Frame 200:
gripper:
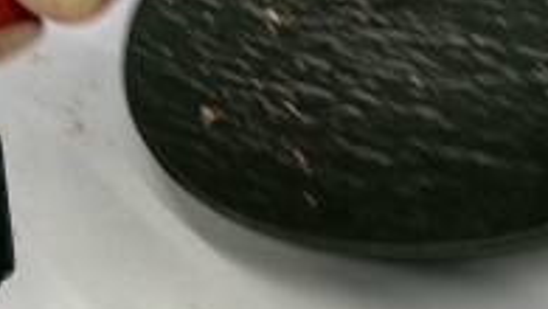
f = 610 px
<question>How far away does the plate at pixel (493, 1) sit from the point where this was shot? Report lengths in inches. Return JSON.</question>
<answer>{"estimate_in": 8.4}</answer>
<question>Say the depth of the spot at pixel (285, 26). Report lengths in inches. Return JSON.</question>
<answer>{"estimate_in": 9.1}</answer>
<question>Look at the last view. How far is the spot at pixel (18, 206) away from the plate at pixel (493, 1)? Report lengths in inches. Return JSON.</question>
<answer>{"estimate_in": 7.3}</answer>
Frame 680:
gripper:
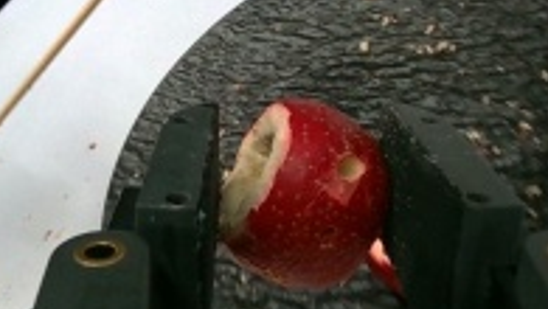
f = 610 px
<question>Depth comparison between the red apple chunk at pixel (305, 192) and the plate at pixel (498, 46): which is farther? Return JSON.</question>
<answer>{"estimate": "plate"}</answer>
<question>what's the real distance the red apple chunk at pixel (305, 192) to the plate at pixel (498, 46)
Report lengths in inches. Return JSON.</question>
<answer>{"estimate_in": 6.3}</answer>
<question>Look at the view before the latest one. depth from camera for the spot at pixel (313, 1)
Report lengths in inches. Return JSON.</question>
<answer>{"estimate_in": 9.3}</answer>
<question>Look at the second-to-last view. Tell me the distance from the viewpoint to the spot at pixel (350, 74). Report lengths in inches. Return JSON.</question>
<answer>{"estimate_in": 8.2}</answer>
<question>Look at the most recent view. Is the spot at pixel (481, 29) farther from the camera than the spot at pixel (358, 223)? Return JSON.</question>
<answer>{"estimate": true}</answer>
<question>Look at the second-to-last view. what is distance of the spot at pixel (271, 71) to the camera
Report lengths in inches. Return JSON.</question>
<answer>{"estimate_in": 8.5}</answer>
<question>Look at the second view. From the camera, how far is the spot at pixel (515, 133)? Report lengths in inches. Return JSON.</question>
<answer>{"estimate_in": 7.9}</answer>
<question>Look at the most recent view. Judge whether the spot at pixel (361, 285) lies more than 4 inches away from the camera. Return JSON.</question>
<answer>{"estimate": true}</answer>
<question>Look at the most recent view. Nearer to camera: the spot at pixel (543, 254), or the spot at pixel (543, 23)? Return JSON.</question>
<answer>{"estimate": "spot at pixel (543, 254)"}</answer>
